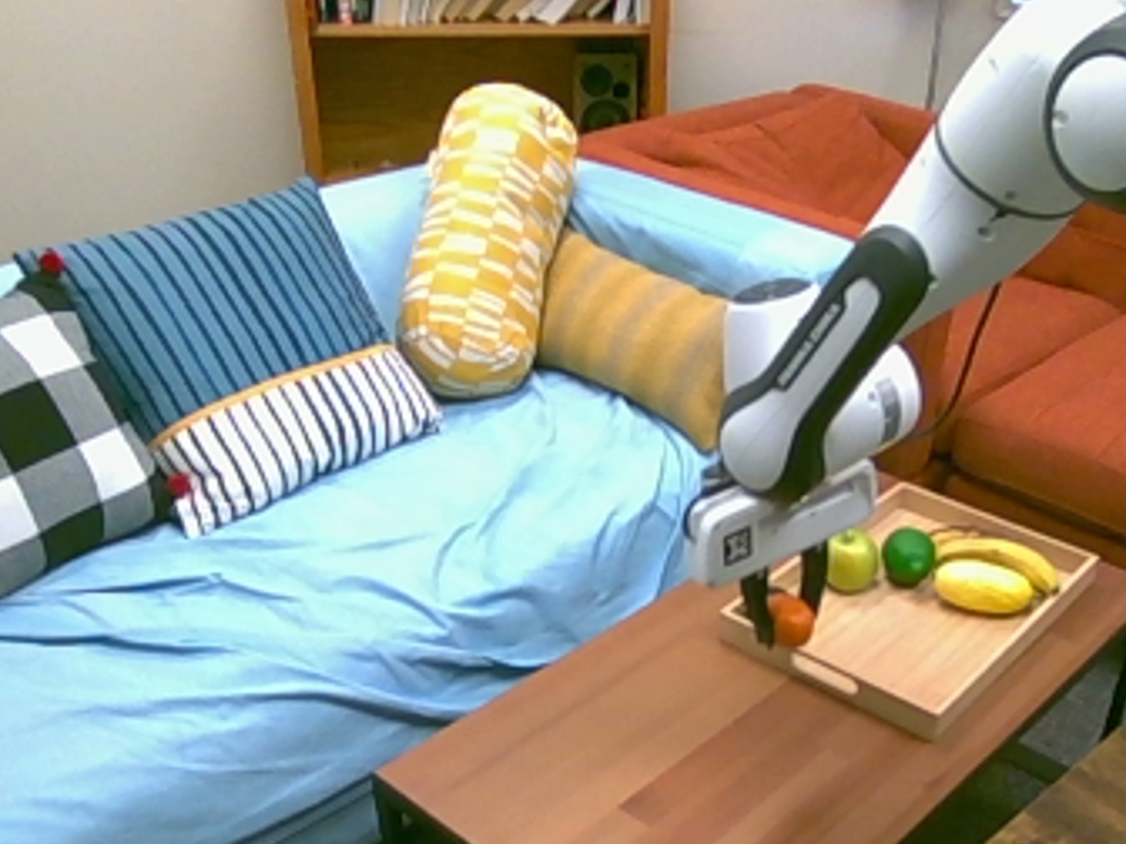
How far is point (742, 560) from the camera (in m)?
1.192
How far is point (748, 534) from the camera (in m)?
1.186
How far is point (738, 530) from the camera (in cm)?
117.7
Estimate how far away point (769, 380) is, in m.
0.985
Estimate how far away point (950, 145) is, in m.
0.853
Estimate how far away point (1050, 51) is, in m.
0.782
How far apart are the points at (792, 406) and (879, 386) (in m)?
0.101
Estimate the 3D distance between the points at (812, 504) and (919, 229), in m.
0.371
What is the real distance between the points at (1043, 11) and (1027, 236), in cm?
13.6
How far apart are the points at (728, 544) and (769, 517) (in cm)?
4.8
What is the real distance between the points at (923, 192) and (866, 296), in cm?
7.5
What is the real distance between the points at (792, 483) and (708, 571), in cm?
18.5
